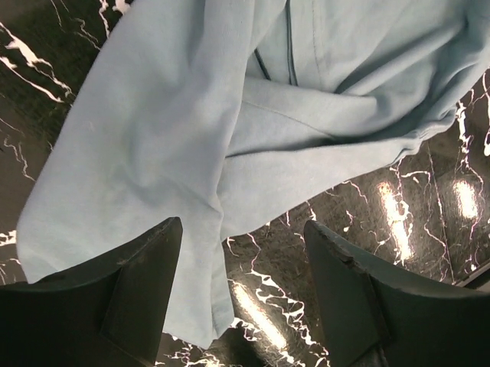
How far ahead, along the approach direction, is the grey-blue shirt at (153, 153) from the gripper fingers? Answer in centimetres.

Approx. 5.7 cm.

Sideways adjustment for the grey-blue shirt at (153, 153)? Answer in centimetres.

I'd say 5.8 cm left.

